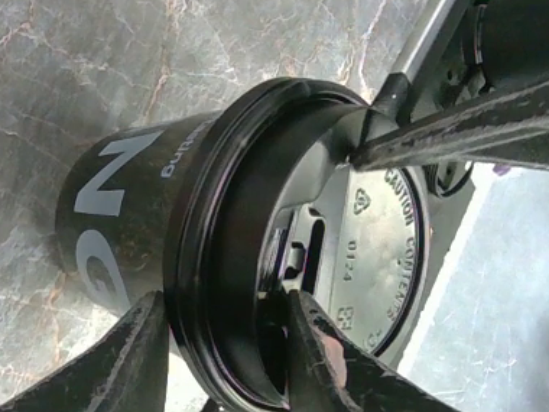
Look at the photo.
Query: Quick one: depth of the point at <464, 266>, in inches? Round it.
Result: 17
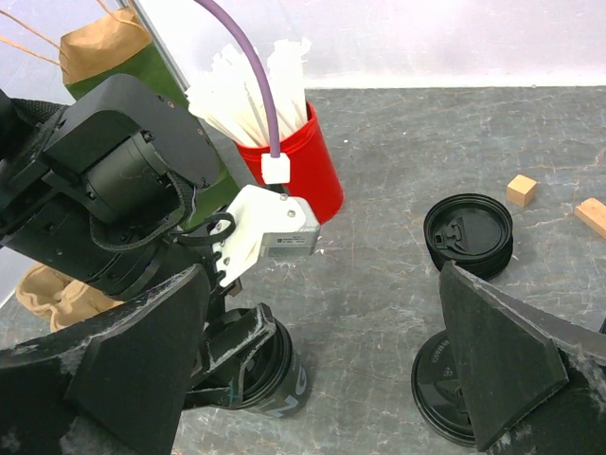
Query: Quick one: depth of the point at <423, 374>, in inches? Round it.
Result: 12
